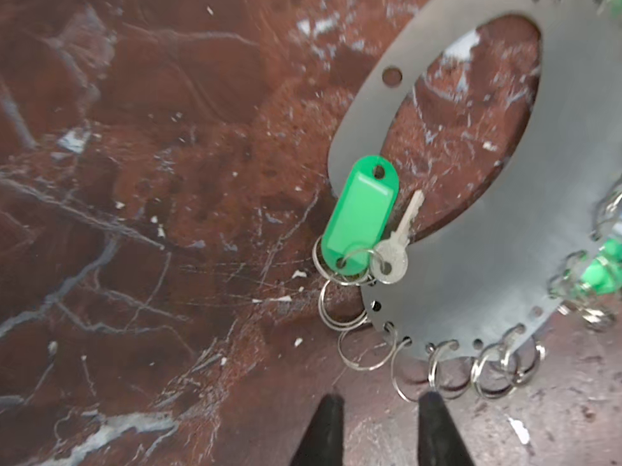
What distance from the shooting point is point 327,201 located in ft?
0.609

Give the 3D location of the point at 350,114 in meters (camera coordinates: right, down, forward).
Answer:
(0.018, -0.049, 0.183)

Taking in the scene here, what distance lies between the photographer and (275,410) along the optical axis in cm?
18.9

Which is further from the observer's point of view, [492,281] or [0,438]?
[0,438]

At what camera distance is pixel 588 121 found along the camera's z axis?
165 mm

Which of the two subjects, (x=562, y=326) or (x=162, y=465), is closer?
(x=562, y=326)

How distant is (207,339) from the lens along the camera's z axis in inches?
7.56

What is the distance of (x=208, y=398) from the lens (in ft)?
0.630

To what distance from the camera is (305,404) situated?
0.614ft

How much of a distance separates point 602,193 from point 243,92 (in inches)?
6.30

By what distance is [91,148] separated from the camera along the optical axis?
0.648ft

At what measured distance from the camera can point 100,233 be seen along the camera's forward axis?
0.647 feet

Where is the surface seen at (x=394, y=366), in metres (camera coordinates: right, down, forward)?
(0.036, 0.051, 0.182)

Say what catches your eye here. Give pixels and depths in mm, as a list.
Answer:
- green tag (361, 213): 175 mm

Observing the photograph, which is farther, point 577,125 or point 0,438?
point 0,438

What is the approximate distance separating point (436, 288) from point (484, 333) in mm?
25

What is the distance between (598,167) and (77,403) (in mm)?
232

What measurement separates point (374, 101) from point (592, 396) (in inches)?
5.88
